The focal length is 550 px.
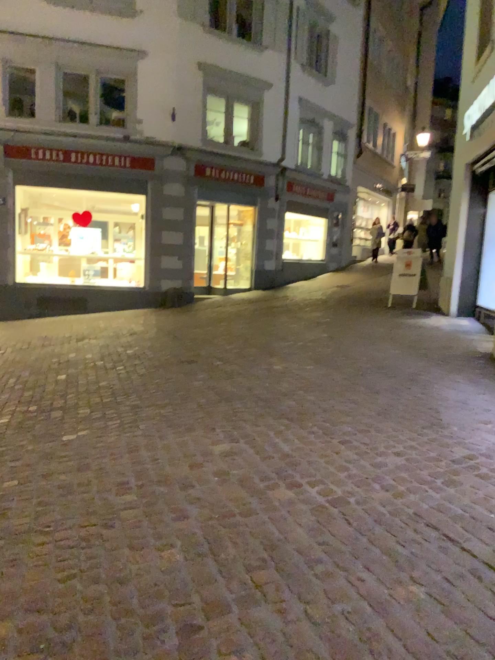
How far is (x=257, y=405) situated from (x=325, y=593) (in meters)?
2.44

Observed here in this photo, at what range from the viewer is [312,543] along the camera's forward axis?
7.59ft

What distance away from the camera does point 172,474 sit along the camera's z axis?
315 centimetres

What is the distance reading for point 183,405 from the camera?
14.8ft

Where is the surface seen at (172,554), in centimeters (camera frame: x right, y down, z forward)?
(-31, 98, 232)

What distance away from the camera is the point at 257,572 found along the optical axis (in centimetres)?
213

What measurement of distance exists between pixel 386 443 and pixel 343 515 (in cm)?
98

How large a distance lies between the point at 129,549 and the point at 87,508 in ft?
1.73

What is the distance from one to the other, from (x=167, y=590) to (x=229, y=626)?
330 mm

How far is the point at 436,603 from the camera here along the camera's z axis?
1889 mm

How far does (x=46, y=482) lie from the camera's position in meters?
3.18

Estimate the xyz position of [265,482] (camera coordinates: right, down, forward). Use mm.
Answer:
(103, 863, 2959)

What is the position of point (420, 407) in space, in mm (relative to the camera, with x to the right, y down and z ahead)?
(1314, 640, 4133)

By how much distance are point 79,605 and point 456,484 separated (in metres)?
1.86

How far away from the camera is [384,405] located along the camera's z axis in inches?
167

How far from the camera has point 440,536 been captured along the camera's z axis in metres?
2.31

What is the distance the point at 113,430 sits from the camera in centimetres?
399
